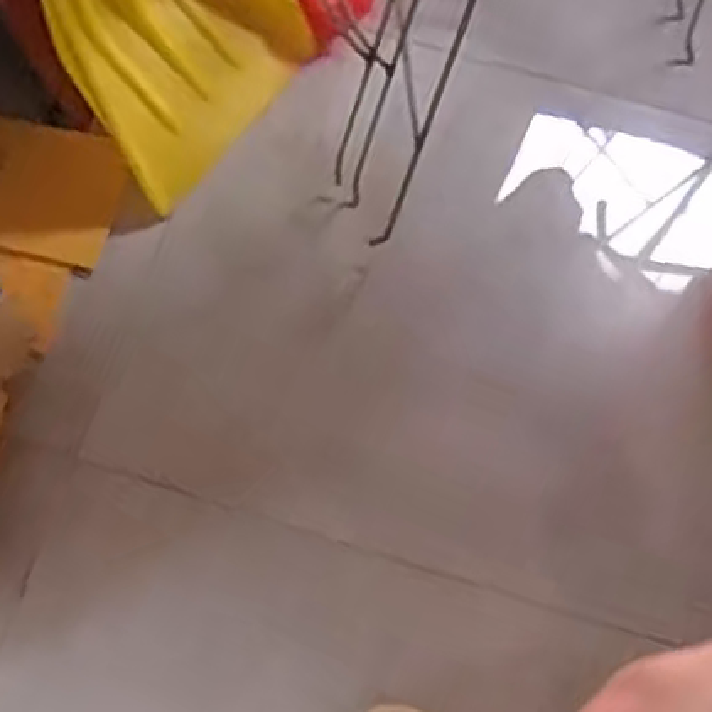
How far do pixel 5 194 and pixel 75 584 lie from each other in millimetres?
579

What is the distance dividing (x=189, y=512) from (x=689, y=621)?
635 millimetres

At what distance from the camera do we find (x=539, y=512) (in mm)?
1392

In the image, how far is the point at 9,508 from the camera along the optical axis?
3.841ft

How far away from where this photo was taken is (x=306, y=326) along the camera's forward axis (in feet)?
4.631

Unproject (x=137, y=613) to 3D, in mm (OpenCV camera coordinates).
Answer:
(-275, 325, 1240)

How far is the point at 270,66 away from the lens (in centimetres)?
156.5

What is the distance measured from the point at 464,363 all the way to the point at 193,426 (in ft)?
1.307

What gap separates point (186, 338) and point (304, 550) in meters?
0.325

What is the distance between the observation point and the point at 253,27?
1.536 m

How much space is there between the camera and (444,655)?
4.250ft

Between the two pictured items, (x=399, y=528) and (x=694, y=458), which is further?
(x=694, y=458)

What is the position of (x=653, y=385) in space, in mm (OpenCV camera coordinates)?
(407, 47, 1478)

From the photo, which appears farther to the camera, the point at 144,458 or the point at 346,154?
the point at 346,154

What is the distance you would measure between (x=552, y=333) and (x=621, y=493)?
9.52 inches

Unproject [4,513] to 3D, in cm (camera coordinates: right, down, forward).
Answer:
(-42.0, 18.8, 117.0)

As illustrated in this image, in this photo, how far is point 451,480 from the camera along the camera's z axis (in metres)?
1.390

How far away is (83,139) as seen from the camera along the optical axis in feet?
4.911

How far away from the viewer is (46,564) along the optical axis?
3.926 feet

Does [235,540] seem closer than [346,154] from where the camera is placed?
Yes

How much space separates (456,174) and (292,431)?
74.6cm
